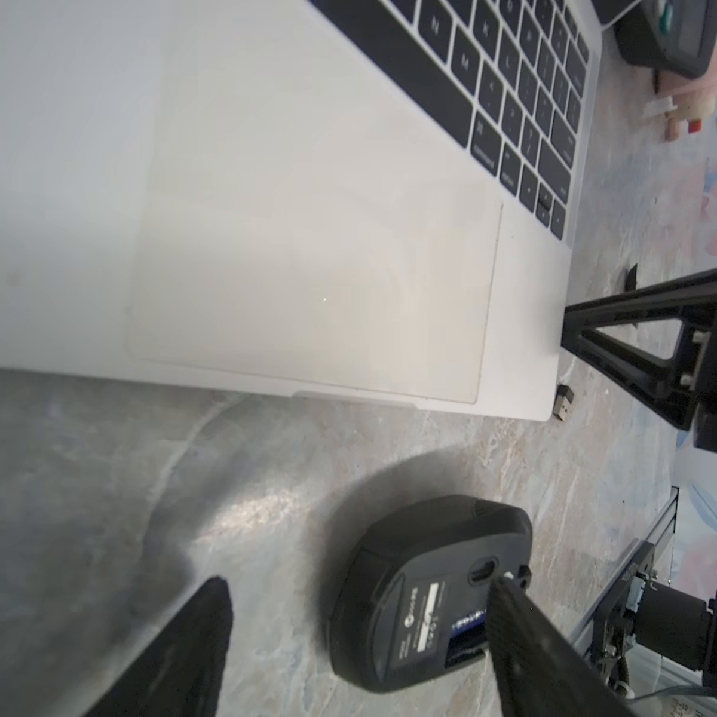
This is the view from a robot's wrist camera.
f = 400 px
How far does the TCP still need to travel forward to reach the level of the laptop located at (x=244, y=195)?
0.040 m

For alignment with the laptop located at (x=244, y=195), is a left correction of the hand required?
Yes

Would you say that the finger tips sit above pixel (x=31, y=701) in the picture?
Yes

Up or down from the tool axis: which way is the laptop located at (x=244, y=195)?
Up

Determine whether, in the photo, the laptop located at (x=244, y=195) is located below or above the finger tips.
Above

